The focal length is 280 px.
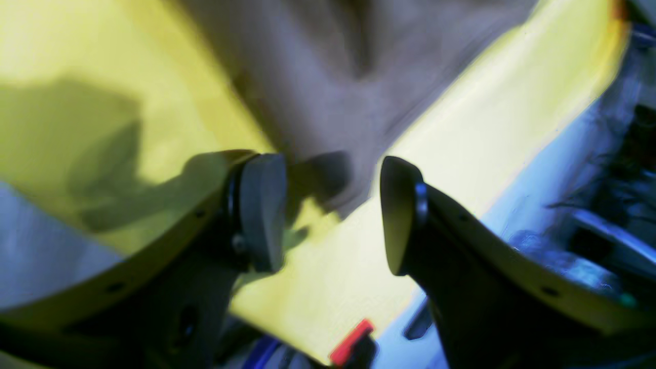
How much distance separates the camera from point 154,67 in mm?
99

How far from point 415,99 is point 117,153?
0.161 m

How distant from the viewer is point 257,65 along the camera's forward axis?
0.378ft

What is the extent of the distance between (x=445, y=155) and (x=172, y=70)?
204 mm

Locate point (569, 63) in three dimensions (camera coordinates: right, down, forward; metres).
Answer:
(0.284, -0.144, 0.328)

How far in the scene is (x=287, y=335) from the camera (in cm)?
21.2

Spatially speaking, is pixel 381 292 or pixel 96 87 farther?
pixel 381 292

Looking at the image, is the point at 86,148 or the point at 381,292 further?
the point at 381,292

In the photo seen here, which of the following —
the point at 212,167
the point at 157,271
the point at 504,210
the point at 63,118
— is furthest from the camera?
the point at 504,210

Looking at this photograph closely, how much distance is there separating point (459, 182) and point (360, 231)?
0.128m

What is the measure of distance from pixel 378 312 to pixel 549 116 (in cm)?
32.9

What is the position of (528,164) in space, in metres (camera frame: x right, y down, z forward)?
(0.275, -0.028, 0.387)

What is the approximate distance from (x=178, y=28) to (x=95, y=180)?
0.207 feet

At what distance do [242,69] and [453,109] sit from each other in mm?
164

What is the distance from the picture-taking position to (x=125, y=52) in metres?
0.092

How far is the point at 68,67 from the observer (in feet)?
0.281

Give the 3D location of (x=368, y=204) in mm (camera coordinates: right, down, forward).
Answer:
(28, 14, 200)

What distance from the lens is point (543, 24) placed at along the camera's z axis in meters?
0.245

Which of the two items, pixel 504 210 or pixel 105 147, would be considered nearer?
pixel 105 147

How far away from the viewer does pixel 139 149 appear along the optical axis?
0.351 ft

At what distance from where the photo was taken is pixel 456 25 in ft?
0.573

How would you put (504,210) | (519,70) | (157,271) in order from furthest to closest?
(504,210)
(519,70)
(157,271)

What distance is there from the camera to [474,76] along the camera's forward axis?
21.3cm
